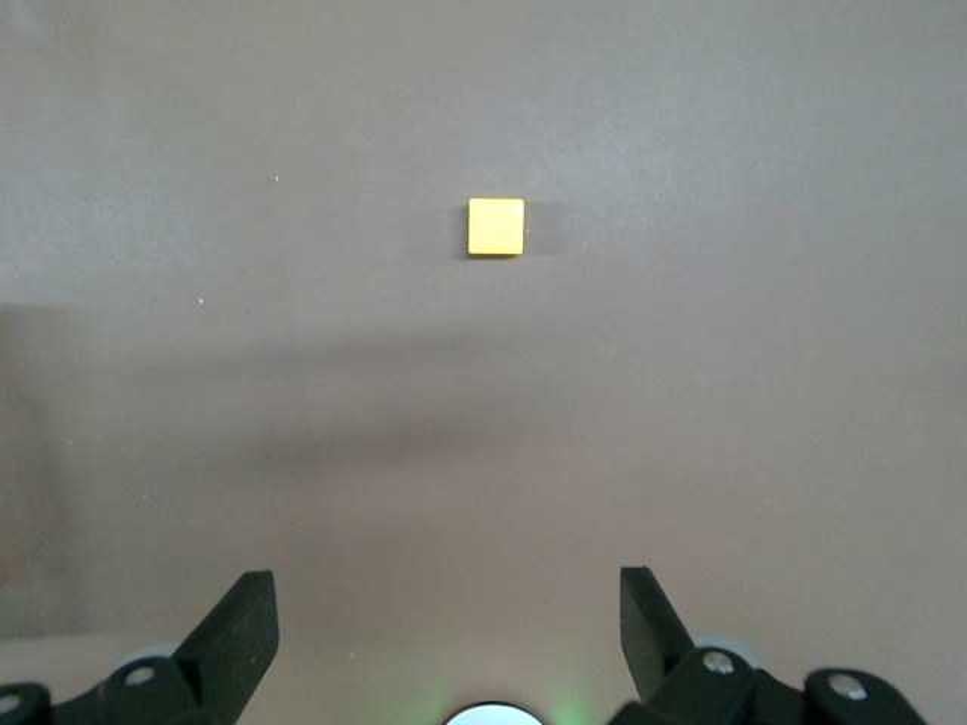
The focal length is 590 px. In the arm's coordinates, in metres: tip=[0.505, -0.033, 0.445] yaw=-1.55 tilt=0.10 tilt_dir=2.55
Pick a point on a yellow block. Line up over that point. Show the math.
Yellow block: at (494, 218)
Where the gripper would land: (497, 337)
Gap right in the picture ≈ -0.001 m
Gap up in the picture ≈ 0.118 m
Picture right, in the arm's axes = (cos(yaw), sin(yaw)) = (cos(-1.55), sin(-1.55)) = (0.021, -1.000)
Picture up, in the arm's axes = (-sin(yaw), cos(yaw)) = (1.000, 0.021)
Move = gap right * picture right + gap up * picture up = -0.001 * (0.021, -1.000) + 0.118 * (1.000, 0.021) = (0.118, 0.003) m
Target = tip + move = (0.505, -0.033) + (0.118, 0.003) = (0.623, -0.030) m
Distance to move = sqrt(0.118^2 + 0.003^2) = 0.118 m
Lined up before moving (within 0.02 m)? 0.118 >= 0.02, so no
